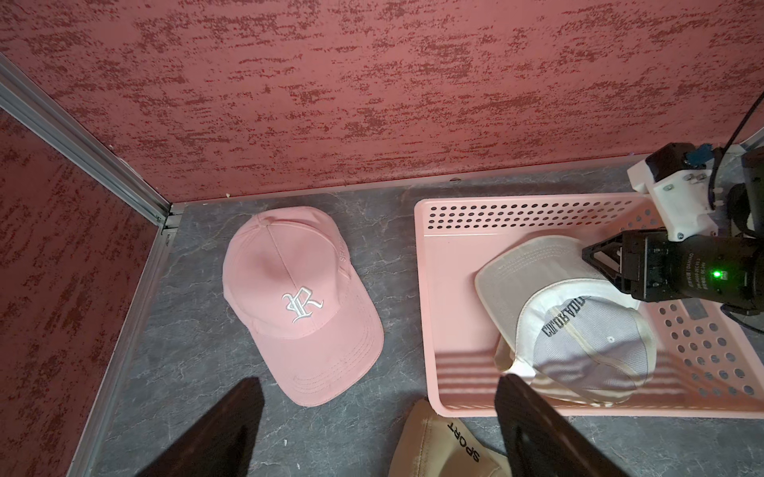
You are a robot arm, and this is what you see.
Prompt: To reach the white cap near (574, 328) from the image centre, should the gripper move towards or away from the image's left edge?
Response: Away from

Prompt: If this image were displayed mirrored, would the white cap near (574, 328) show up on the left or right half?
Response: Left

